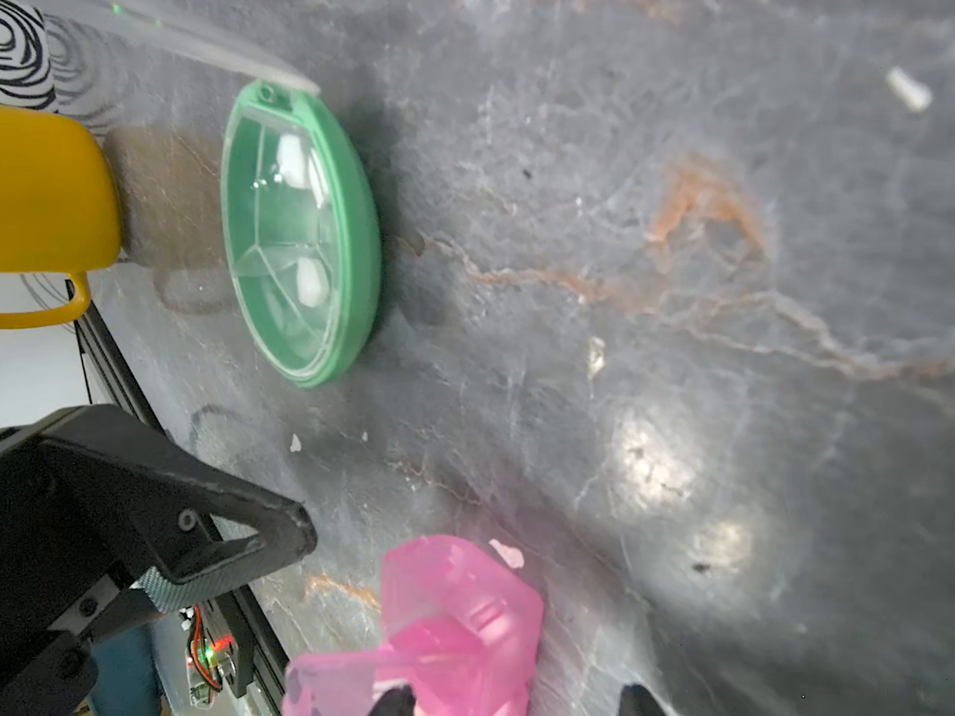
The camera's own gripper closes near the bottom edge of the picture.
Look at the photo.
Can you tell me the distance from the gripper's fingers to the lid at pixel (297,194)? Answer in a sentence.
The straight-line distance between the gripper tips and the lid at pixel (297,194) is 13.4 cm.
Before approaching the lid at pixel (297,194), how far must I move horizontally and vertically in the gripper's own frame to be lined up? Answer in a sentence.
In gripper coordinates, pointing the fingers straight at the lid at pixel (297,194) calls for a shift of 6.2 cm to the left and 8.2 cm up.
